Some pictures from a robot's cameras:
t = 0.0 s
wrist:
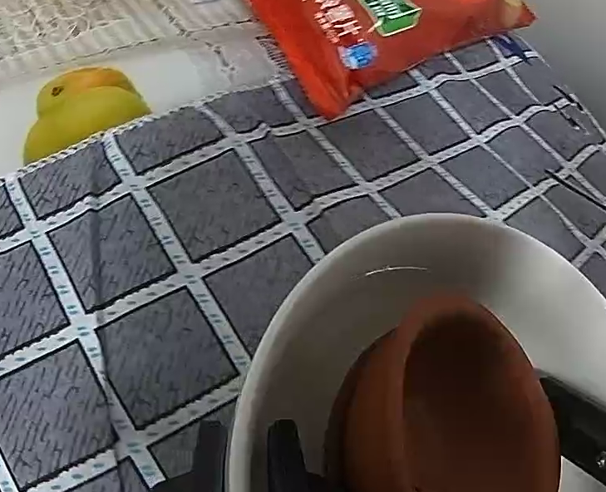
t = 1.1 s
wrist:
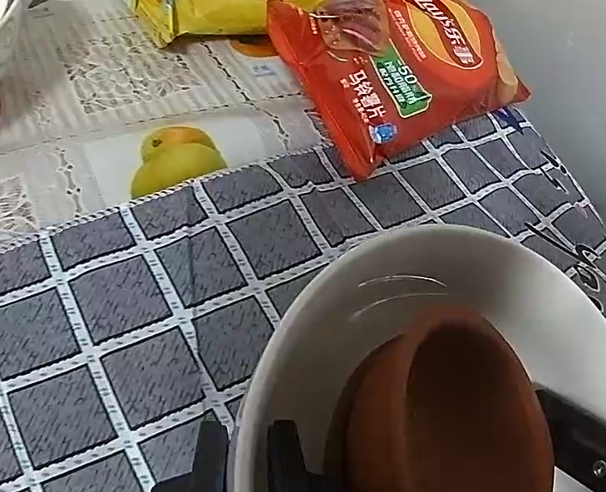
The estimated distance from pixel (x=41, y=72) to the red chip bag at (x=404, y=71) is 22.7 cm.
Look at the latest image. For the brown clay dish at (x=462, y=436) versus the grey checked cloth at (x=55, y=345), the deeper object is the grey checked cloth.
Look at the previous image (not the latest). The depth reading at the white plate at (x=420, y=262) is 12.7 cm.
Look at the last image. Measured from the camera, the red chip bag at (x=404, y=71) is 29.6 cm away.
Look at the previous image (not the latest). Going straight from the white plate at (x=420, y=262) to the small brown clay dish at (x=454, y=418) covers 4.3 cm.
